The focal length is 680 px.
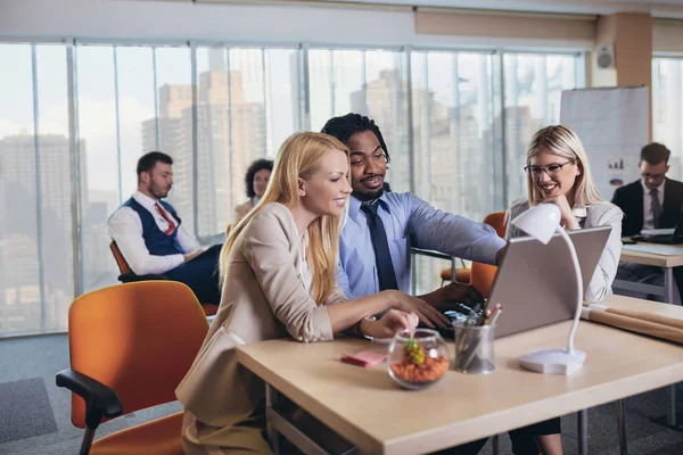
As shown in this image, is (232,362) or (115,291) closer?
(232,362)

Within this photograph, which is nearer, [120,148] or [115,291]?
[115,291]

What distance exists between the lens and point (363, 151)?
7.87ft

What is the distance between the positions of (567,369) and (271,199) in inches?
36.2

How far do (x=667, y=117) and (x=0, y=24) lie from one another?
21.4 feet

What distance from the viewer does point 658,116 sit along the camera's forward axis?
7375 mm

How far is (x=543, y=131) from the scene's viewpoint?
2484 mm

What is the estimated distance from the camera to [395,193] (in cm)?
255

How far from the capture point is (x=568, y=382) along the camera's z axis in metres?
1.38

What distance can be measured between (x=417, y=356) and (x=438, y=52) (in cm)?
555

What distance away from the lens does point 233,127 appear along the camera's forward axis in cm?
578

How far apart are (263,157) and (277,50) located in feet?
3.09

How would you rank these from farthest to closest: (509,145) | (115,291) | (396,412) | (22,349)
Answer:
(509,145), (22,349), (115,291), (396,412)

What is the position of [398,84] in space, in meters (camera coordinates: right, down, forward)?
(0.53, -1.33, 6.31)

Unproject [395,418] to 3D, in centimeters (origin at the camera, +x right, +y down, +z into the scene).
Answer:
(10, 34, 120)

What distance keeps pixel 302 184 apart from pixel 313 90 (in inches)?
167

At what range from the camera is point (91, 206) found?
5504 mm

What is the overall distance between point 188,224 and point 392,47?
246cm

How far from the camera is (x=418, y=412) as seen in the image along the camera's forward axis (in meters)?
1.22

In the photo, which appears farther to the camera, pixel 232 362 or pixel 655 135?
pixel 655 135

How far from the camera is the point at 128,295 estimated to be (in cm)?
207

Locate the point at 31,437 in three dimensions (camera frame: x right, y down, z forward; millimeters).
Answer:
(-1476, 1000, 3238)

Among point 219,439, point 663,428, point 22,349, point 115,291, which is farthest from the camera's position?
point 22,349
